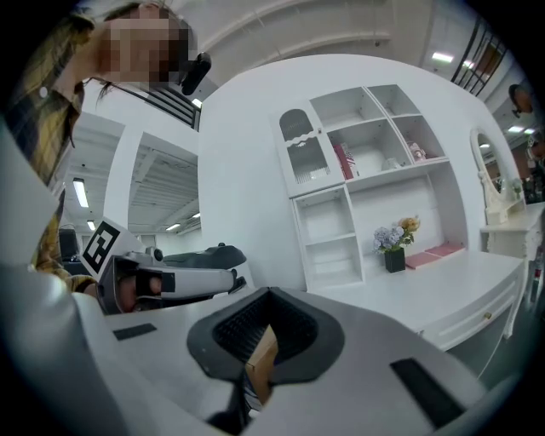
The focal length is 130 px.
Input: hey which is further back, the point at (186, 294) or the point at (333, 238)
Output: The point at (333, 238)
Input: hey which is further back, the point at (186, 186) or the point at (168, 293)
Output: The point at (186, 186)
Input: hey which is further back, the point at (208, 143) or the point at (174, 225)
Output: The point at (174, 225)
Input: How far does the point at (174, 198) lie from the point of view of this shot (cm)?
Output: 274 centimetres
